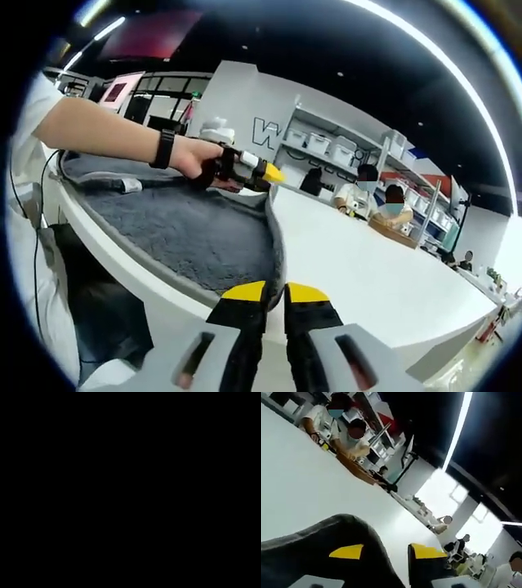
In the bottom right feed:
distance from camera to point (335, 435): 145 cm
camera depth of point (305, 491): 23 cm
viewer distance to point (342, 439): 152 cm
